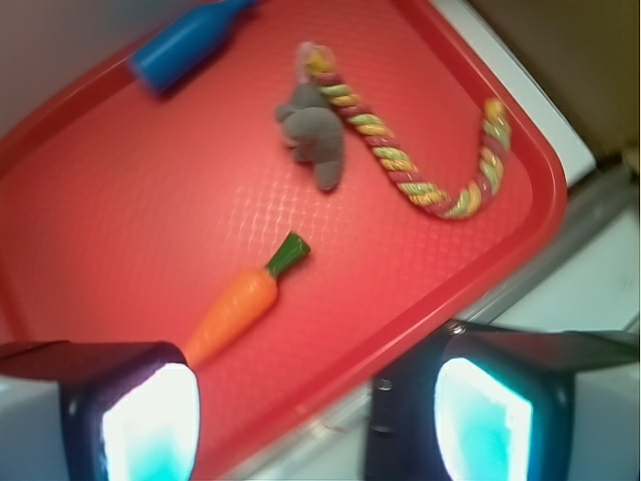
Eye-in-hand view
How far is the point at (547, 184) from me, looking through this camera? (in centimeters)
23.1
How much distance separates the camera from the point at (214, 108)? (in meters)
0.254
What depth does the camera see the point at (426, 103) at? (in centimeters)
24.8
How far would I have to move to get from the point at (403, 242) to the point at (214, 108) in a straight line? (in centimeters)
17.6
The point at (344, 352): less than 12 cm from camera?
no
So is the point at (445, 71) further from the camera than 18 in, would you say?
no
